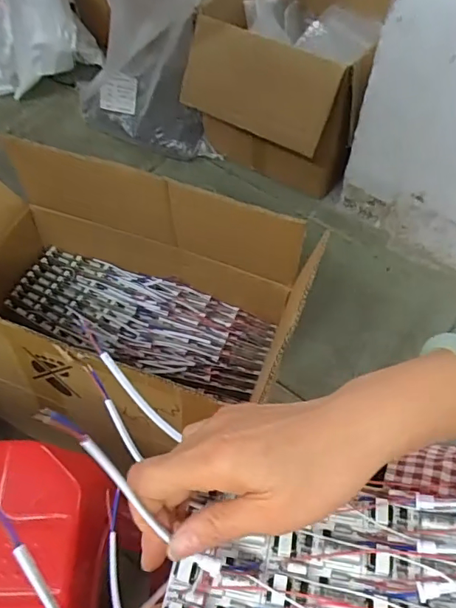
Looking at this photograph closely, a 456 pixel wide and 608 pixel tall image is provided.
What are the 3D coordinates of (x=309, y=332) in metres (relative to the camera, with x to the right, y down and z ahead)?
(0.166, 0.059, 1.041)

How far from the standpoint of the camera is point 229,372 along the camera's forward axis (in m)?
0.770

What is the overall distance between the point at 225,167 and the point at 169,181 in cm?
67.8

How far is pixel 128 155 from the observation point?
127.4 cm

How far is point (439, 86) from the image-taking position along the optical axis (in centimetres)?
90.5

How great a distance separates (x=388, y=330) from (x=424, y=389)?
827mm

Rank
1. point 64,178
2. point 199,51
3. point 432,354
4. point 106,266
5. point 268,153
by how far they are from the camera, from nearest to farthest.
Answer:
1. point 432,354
2. point 64,178
3. point 106,266
4. point 199,51
5. point 268,153

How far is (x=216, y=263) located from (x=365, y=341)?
422mm

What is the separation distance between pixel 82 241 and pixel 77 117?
65.7cm

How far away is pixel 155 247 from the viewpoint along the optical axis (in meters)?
0.808

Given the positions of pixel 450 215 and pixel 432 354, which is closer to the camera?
pixel 432 354

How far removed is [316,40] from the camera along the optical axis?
120.8cm

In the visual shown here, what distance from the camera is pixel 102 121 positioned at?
1.312m

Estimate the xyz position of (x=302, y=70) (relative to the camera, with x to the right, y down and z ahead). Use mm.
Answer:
(133, -414, 934)

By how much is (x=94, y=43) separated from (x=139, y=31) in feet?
1.502

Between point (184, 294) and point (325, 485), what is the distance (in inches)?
24.85

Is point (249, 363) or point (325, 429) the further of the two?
point (249, 363)

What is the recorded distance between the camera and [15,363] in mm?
600

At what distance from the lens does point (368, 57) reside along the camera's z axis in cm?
91.8

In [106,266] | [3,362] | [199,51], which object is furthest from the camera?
[199,51]

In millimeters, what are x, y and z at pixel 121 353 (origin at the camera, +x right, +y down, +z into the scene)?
(-165, 77, 779)

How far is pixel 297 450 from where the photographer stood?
0.802 feet

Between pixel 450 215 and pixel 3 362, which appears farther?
pixel 450 215
